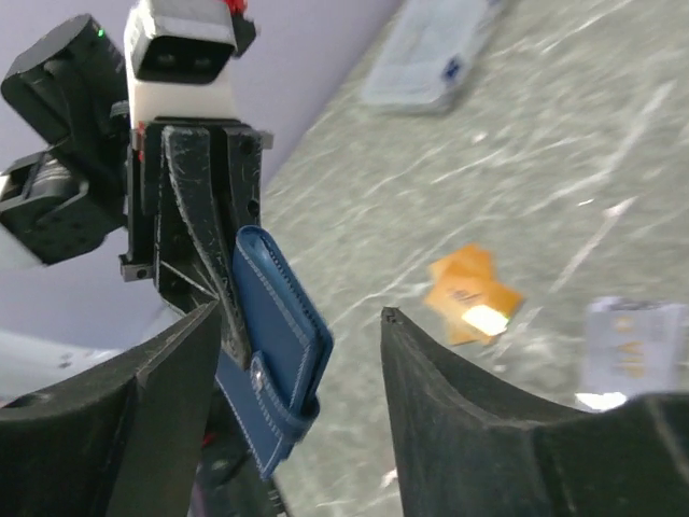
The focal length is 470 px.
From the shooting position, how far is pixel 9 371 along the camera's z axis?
433mm

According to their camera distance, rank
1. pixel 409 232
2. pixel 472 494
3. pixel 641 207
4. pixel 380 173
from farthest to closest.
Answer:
pixel 380 173 → pixel 409 232 → pixel 641 207 → pixel 472 494

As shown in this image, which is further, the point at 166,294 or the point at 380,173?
the point at 380,173

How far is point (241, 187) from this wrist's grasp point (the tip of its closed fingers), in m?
0.12

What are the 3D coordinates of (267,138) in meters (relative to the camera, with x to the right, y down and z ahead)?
(-0.047, -0.072, 0.279)

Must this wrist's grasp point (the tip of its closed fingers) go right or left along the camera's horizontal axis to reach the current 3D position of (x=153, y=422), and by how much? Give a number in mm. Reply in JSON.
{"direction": "left", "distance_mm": 22}

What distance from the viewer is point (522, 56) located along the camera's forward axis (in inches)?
21.13

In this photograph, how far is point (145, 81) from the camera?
22.6 cm

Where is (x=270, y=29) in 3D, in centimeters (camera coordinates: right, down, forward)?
(-11.4, -35.1, 70.6)

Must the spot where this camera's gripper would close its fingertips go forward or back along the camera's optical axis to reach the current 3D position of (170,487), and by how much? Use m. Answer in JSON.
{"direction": "back", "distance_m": 0.049}

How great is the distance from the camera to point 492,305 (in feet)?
1.42

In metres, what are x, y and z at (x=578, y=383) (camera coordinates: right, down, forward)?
(0.176, 0.095, 0.362)

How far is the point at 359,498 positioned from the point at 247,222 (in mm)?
318

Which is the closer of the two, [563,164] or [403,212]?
[563,164]

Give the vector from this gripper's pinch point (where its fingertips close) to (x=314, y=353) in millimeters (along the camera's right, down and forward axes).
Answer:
(3, 19, 35)

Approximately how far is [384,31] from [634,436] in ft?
2.63

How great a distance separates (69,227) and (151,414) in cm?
28.1

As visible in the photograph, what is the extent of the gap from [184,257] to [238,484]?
39.2 centimetres

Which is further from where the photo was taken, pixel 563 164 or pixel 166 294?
pixel 563 164

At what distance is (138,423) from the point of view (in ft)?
0.27

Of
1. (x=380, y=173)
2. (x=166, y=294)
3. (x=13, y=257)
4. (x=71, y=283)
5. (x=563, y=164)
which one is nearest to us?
(x=166, y=294)

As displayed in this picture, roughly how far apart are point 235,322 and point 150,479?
0.14 m

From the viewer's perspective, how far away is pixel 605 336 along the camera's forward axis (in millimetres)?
361

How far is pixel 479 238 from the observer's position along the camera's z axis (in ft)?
1.55

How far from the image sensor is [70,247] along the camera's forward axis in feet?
1.08

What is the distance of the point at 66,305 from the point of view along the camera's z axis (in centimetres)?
75.4

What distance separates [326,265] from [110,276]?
410 millimetres
